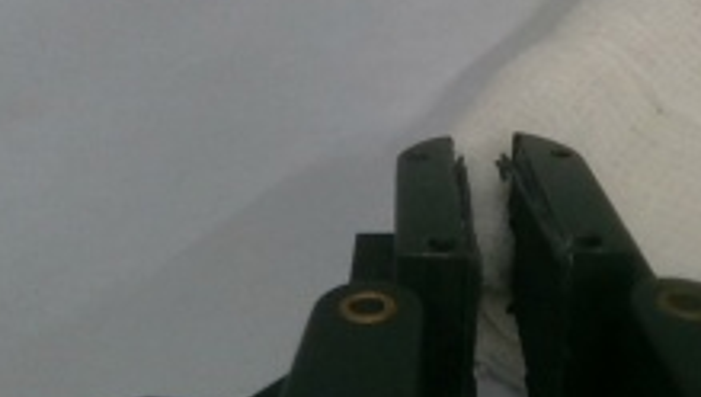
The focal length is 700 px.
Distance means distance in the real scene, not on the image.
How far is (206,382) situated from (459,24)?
0.262 feet

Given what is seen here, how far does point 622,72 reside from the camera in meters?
0.10

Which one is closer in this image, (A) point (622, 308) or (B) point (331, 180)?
(A) point (622, 308)

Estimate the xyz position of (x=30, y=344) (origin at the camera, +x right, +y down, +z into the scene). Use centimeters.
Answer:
(-4.9, 2.2, 11.3)

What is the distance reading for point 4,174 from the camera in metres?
0.12

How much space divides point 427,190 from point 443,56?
0.181 ft

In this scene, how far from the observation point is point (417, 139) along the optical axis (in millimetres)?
125

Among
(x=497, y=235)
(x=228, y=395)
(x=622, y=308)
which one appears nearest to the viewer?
(x=622, y=308)

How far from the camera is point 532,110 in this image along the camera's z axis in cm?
9.4

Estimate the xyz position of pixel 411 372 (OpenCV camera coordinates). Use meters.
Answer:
(0.005, 0.015, 0.060)

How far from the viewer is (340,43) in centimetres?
13.3

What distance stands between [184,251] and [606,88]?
7.2cm

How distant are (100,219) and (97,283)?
0.036 ft

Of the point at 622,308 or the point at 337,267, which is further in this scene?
the point at 337,267

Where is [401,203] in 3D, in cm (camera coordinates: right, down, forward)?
(0.6, 0.0, 8.3)

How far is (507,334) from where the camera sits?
92 millimetres

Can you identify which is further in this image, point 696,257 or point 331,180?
point 331,180

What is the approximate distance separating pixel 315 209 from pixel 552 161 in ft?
0.16

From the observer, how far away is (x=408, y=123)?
0.13 meters

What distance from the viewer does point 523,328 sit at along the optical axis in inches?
3.34

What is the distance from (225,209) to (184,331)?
2.1cm

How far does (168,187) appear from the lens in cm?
12.3

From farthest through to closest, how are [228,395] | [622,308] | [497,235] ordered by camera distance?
[228,395]
[497,235]
[622,308]
